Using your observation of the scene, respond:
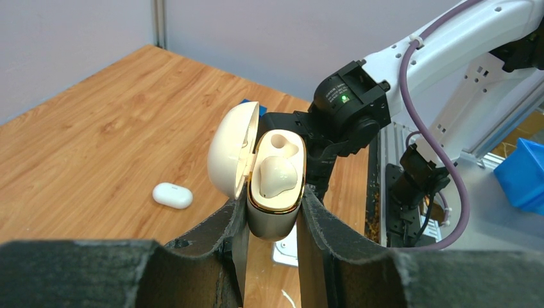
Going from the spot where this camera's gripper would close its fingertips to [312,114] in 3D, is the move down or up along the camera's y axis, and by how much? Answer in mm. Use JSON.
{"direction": "up", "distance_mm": 70}

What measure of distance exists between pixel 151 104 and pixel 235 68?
0.32 meters

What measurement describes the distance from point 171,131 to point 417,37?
49.3cm

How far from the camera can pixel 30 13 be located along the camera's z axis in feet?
1.62

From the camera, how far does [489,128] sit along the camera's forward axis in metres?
0.76

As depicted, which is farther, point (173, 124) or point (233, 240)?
point (173, 124)

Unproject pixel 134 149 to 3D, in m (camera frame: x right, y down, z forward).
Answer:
(-0.280, -0.014, 0.543)

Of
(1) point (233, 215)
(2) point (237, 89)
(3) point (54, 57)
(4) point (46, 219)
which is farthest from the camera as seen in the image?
(2) point (237, 89)

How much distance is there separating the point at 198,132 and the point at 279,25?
0.38m

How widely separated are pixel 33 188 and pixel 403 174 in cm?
66.9

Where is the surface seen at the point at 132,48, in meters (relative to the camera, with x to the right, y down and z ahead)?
(-0.410, -0.306, 0.780)

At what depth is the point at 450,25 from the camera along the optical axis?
295 millimetres

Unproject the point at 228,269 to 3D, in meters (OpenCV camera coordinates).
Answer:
(-0.011, 0.025, 0.061)

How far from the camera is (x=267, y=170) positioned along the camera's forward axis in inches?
4.21

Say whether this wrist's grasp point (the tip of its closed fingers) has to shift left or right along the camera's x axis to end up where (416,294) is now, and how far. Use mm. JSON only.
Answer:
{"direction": "right", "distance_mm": 18}

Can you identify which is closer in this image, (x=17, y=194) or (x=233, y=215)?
(x=233, y=215)

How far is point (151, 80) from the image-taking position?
2.335 feet

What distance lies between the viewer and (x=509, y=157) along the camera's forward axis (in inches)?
28.85

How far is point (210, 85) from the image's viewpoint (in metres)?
0.76

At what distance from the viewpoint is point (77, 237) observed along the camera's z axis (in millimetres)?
404

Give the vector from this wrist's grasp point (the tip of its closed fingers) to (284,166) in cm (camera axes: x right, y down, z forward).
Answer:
(0.4, -1.4, -4.2)

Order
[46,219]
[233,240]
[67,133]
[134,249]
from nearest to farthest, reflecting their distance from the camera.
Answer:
[134,249], [233,240], [46,219], [67,133]

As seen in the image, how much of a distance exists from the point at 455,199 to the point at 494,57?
408mm

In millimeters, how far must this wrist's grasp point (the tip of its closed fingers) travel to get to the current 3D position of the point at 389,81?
212

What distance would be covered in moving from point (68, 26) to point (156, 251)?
2.418 feet

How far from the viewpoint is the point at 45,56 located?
54.7 cm

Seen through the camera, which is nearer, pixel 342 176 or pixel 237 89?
pixel 342 176
